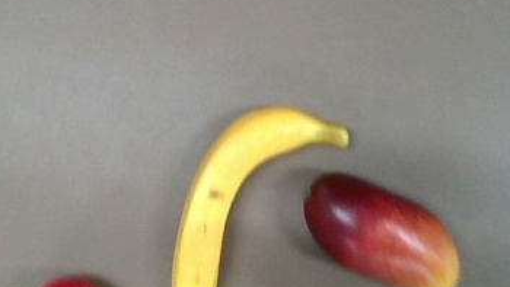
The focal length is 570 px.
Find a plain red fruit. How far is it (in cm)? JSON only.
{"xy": [381, 235], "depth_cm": 39.2}
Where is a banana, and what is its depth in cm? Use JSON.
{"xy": [264, 133], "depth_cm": 42.3}
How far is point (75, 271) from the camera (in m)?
0.47
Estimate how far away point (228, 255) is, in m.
0.46
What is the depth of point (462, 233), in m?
0.44
